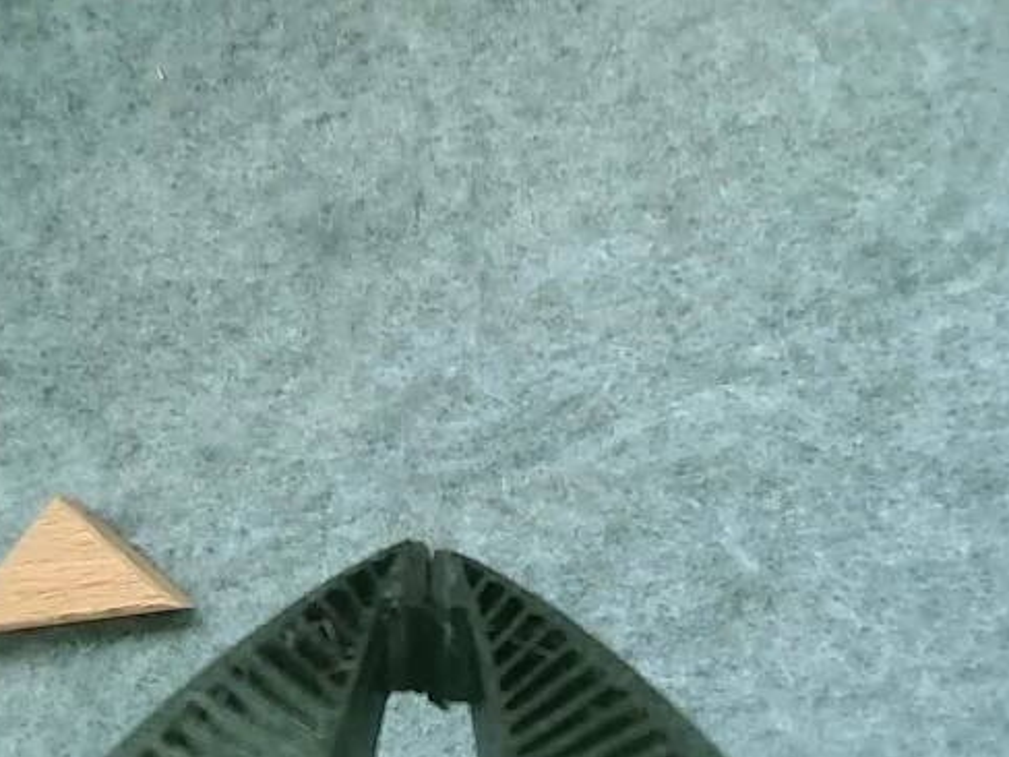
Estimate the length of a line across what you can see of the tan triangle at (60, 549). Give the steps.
Physical size ≈ 2.4 cm
Edge pixels: (54, 499), (69, 620)
Apparent size = √((69 - 54)² + (620 - 499)²) = 122 px
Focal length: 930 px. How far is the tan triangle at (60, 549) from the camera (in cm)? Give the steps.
Distance = focal length × physical size / apparent size = 930 × 2.4 / 122 = 18.3 cm
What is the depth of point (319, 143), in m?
0.205
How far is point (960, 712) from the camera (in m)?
0.162
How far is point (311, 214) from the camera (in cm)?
20.1
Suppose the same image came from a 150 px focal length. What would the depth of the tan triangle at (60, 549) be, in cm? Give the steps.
Distance = focal length × physical size / apparent size = 150 × 2.4 / 122 = 3.0 cm
